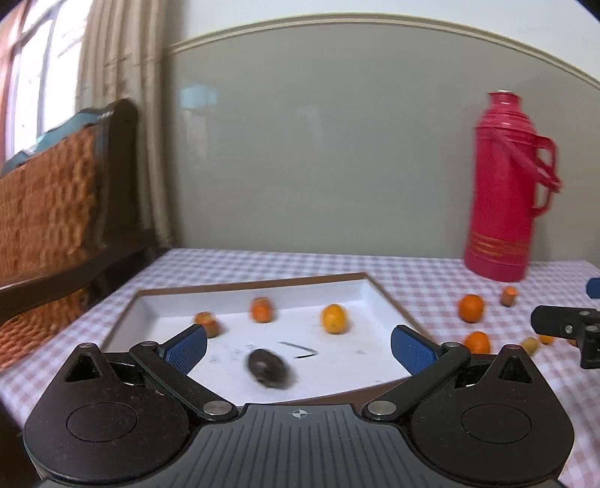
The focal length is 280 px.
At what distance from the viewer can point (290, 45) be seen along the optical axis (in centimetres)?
49.9

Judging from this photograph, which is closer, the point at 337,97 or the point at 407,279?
the point at 407,279

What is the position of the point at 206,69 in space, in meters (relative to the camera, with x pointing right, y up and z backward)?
(-0.230, 0.464, -0.544)

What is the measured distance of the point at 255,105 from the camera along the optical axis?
56.1cm

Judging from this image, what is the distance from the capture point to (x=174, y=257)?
1.983 feet

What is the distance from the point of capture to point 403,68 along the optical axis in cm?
47.4

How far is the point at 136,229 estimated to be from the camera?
59.1 centimetres

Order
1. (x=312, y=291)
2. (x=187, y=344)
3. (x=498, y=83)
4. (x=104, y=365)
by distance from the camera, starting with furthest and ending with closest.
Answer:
(x=498, y=83)
(x=312, y=291)
(x=187, y=344)
(x=104, y=365)

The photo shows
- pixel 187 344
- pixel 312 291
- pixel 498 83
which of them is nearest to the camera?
pixel 187 344

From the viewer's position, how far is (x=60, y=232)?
0.497m

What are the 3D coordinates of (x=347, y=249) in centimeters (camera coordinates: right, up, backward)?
(10.6, 2.2, -63.4)

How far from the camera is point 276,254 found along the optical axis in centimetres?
60.6

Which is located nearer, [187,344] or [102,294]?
[187,344]

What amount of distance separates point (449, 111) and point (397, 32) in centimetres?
21.8

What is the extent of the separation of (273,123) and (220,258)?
0.320 m

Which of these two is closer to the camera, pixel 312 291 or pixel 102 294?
pixel 312 291

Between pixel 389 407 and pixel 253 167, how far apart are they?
61.6 centimetres

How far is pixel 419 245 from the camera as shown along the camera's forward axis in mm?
598

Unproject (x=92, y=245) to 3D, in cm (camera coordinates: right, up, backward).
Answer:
(-43.9, 2.8, -47.5)

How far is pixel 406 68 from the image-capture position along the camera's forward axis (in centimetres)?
47.2

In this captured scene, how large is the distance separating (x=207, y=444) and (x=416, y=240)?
24.52 inches

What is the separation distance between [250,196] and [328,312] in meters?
0.401

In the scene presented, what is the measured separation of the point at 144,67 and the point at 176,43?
10.6 centimetres
